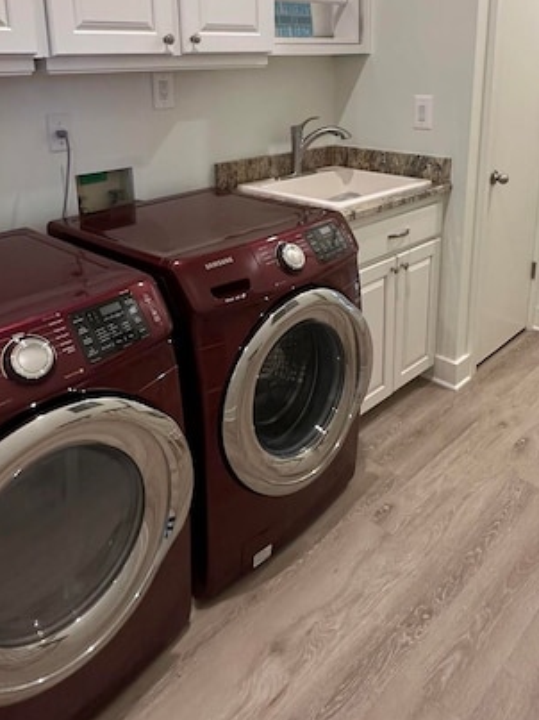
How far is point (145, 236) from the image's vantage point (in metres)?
1.66

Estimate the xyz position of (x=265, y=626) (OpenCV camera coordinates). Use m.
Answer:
(-0.01, 0.65, 1.84)

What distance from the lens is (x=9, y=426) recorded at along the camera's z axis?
3.74 ft

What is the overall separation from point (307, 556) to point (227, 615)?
0.96 feet

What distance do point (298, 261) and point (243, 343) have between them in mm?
268

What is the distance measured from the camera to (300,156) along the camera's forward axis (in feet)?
8.10

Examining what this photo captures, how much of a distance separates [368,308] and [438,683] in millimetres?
1086

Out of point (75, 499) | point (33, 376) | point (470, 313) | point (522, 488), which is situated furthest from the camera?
point (470, 313)

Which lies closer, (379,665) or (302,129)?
(379,665)

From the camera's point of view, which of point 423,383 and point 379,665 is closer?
point 379,665

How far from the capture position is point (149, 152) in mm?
2054

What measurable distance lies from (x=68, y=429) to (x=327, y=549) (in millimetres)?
1092

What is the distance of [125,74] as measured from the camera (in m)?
1.89

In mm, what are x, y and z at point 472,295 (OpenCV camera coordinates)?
(863, -291, 2633)

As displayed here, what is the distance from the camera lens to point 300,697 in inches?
66.2

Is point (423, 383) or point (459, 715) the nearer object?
point (459, 715)

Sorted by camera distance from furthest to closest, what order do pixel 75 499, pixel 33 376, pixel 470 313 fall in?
pixel 470 313 → pixel 75 499 → pixel 33 376

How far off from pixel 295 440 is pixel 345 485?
1.28 feet

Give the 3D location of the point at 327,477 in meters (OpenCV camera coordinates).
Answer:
(0.18, 0.33, 2.08)

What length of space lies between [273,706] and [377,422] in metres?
1.16

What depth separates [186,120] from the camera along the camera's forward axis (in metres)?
2.12

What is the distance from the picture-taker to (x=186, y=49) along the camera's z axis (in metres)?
1.65

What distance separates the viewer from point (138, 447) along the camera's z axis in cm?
135
